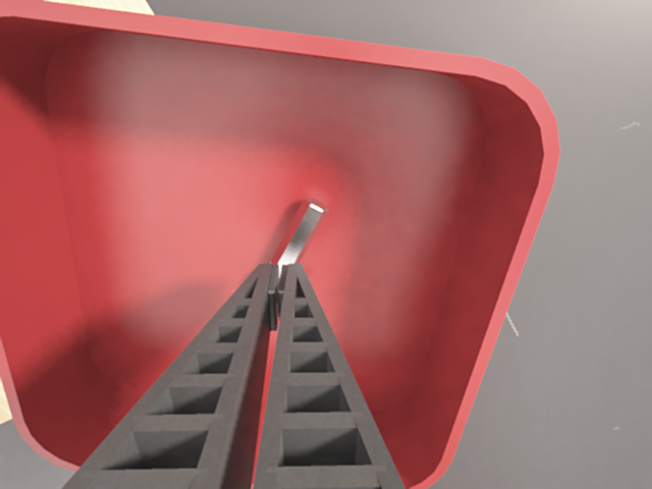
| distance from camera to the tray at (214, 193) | 0.13 m. |
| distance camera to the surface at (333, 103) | 0.12 m. |
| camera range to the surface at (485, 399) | 0.18 m. |
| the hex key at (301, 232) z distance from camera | 0.13 m. |
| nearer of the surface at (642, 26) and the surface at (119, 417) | The surface at (642, 26). |
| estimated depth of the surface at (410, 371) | 0.16 m. |
